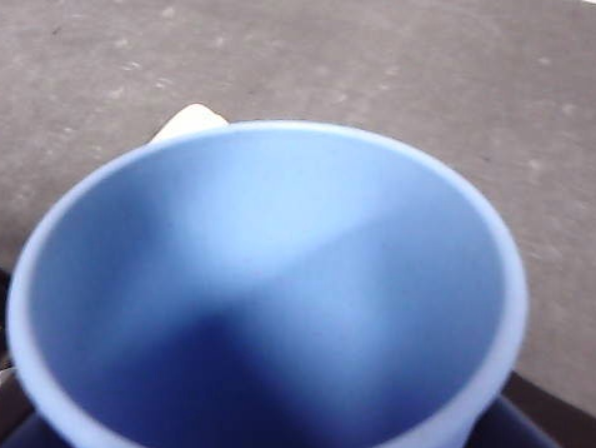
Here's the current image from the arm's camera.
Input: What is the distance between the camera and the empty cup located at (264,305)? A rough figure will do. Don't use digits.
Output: thirteen centimetres
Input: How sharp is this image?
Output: Rather blurry and soft
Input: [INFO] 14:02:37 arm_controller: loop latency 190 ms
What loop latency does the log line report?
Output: 190 ms
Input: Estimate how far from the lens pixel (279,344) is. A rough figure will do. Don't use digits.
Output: fourteen centimetres
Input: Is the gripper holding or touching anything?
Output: It seems to be holding a blue cup, though the contact itself is hidden from view.
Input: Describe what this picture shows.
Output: A blue cup, seen from above and looking empty, fills much of the view over a grey surface, with a pale object partly hidden behind its rim.
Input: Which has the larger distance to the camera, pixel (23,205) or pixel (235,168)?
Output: pixel (23,205)
